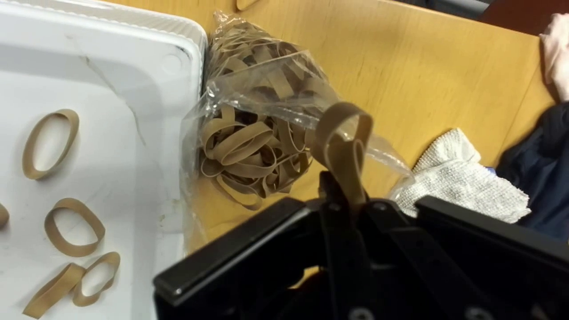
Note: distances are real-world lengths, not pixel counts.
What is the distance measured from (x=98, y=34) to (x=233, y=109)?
10.9 cm

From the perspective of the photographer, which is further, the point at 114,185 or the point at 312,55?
the point at 312,55

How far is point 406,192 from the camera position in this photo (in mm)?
510

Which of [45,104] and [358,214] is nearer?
[358,214]

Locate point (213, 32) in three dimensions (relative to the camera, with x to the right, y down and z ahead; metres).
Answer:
(-0.081, -0.145, 0.371)

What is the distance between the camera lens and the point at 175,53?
0.228m

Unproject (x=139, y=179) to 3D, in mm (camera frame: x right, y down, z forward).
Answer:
(-114, 15, 258)

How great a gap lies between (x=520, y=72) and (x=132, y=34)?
0.542 metres

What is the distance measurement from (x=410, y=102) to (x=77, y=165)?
41.6 cm

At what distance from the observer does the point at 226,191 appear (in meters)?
0.311

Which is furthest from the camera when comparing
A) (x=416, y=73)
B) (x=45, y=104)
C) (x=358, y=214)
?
(x=416, y=73)

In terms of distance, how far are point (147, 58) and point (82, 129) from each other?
70 mm

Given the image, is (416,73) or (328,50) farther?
(416,73)

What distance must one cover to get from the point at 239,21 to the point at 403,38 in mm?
217

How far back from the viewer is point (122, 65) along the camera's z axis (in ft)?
0.736

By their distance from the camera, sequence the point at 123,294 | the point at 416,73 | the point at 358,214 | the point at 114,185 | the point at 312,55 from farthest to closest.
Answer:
1. the point at 416,73
2. the point at 312,55
3. the point at 123,294
4. the point at 114,185
5. the point at 358,214

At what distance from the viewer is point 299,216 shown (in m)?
0.119

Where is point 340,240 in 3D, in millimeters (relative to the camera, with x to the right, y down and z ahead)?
(18, 25, 101)

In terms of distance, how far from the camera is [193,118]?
249mm

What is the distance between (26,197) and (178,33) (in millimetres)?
167

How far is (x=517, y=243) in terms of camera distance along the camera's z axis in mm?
100

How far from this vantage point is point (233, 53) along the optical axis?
28.5cm

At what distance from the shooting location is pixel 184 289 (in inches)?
3.32
